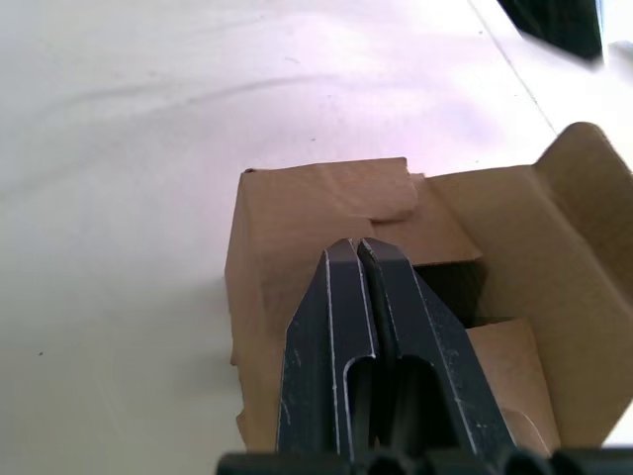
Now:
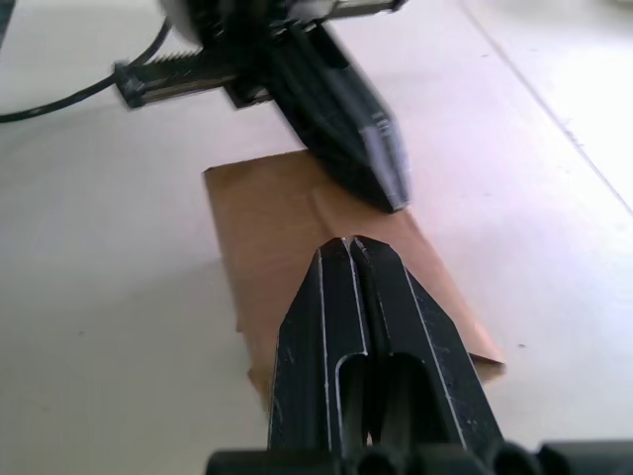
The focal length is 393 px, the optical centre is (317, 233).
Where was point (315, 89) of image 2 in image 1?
moved
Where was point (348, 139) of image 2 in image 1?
moved
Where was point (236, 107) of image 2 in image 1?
moved
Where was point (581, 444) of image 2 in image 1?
on the gripper
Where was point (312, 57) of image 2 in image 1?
moved
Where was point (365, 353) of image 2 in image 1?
on the gripper
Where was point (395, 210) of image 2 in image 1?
moved
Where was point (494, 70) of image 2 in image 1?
[520, 112]
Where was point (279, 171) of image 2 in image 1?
[311, 197]
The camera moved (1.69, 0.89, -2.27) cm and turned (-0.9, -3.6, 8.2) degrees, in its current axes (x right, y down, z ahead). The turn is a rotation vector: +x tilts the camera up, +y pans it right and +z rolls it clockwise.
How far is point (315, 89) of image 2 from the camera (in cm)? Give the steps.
Match in image 1: it moved, so can't triangulate
Depth by eye ≈ 13.4 cm
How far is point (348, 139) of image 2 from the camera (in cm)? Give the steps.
Match in image 1: it moved, so can't triangulate
Depth by eye ≈ 13.0 cm
